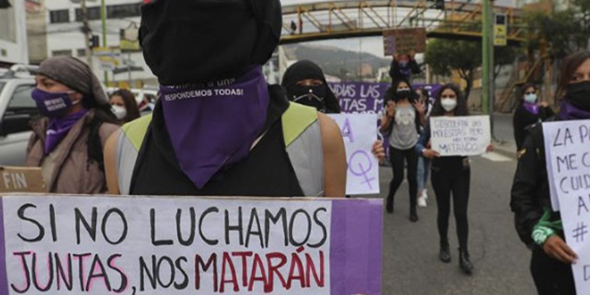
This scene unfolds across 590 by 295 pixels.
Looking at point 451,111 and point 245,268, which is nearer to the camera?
point 245,268

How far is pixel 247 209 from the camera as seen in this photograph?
49.8 inches

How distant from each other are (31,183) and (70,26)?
56.7 metres

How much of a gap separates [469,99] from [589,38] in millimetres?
23559

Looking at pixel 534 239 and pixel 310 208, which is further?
pixel 534 239

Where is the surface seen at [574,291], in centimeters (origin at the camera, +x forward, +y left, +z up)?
(251, -137, -71)

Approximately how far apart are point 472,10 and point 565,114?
107ft

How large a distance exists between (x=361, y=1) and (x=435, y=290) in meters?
30.3

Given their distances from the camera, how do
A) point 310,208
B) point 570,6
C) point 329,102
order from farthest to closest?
point 570,6
point 329,102
point 310,208

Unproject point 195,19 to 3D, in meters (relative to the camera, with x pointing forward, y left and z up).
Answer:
(1.33, 0.25, 0.32)

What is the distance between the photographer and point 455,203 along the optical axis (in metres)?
5.07

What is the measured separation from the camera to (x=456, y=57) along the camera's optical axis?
41972 millimetres

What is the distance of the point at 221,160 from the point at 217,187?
70 millimetres

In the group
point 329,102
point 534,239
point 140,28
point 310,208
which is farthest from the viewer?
point 329,102

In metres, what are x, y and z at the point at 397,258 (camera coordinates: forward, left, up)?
(5.17, -1.02, -1.11)

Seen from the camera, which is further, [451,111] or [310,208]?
[451,111]

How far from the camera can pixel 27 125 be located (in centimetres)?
597

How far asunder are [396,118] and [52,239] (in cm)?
619

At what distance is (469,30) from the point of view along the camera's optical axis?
3315 centimetres

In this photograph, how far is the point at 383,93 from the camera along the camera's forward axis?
8.69m

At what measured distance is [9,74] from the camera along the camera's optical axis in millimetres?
6291

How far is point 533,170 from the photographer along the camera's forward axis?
2.56 m

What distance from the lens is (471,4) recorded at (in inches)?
1274
